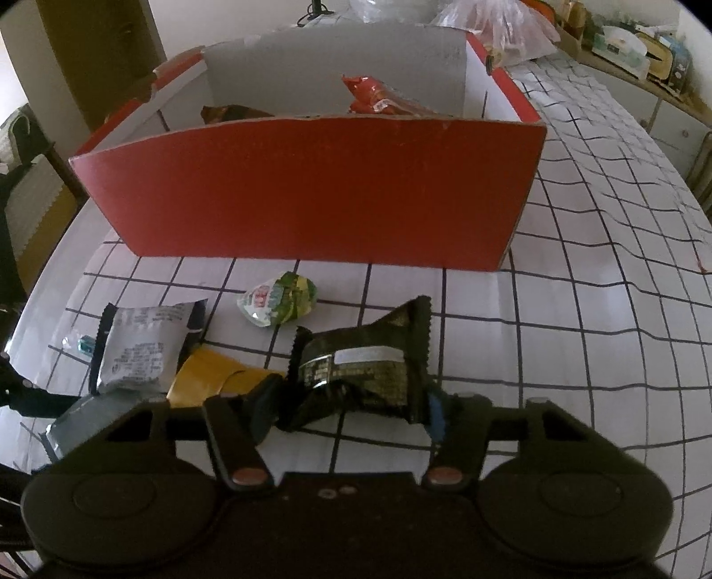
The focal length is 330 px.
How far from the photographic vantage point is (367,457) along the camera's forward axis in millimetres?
145

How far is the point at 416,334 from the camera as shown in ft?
0.442

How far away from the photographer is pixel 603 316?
0.176m

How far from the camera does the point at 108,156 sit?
141mm

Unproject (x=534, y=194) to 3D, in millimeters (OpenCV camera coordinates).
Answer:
(150, -81, 244)

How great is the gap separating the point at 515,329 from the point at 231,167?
0.583 ft

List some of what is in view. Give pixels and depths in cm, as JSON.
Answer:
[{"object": "brown packet", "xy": [229, 113], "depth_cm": 22.0}, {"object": "orange-red packet", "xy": [378, 100], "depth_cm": 18.9}, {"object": "dark packet", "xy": [365, 361], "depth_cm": 12.4}, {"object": "red box", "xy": [312, 187], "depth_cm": 15.7}]

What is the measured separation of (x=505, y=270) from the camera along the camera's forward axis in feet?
0.660

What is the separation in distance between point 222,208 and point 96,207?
0.864 feet

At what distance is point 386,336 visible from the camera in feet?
0.436

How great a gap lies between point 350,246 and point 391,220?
0.034 m

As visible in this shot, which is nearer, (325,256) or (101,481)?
(101,481)

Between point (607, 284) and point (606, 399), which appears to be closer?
point (606, 399)

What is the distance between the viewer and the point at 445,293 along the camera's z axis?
0.640 ft

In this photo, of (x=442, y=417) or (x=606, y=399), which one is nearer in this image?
(x=442, y=417)

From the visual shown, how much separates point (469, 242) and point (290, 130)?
113 mm

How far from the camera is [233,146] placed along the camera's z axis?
0.447 feet

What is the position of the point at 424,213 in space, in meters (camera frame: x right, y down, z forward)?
(0.035, -0.039, 0.164)
